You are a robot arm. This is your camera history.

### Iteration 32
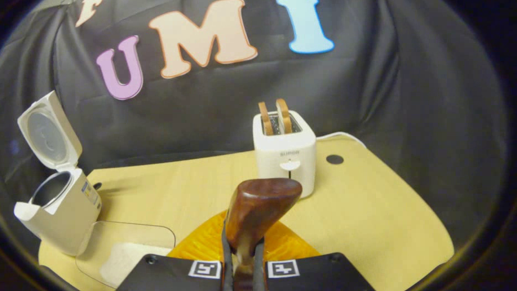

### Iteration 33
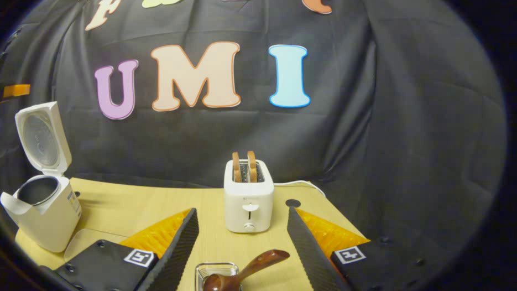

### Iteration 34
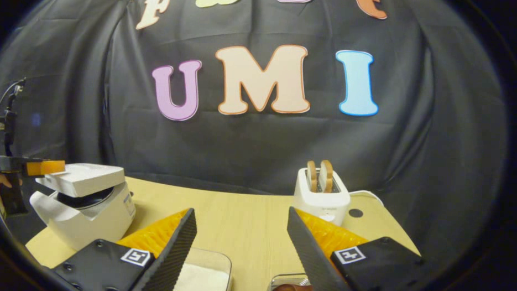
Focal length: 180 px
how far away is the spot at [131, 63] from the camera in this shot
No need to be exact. 68 cm
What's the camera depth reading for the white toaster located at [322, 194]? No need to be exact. 39 cm
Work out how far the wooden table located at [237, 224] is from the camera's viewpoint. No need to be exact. 48 cm
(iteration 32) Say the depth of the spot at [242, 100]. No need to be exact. 63 cm
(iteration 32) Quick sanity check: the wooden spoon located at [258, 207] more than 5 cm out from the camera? Yes
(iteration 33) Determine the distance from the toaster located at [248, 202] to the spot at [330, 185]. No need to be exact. 55 cm
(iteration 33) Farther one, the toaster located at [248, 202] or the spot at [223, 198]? The spot at [223, 198]
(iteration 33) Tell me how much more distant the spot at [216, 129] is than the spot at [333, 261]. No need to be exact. 63 cm
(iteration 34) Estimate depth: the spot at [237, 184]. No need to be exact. 79 cm
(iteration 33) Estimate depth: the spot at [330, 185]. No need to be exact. 79 cm
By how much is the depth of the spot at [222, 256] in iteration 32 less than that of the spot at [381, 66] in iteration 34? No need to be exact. 46 cm
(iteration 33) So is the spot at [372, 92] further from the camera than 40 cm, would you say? Yes
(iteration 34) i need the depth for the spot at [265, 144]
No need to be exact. 72 cm
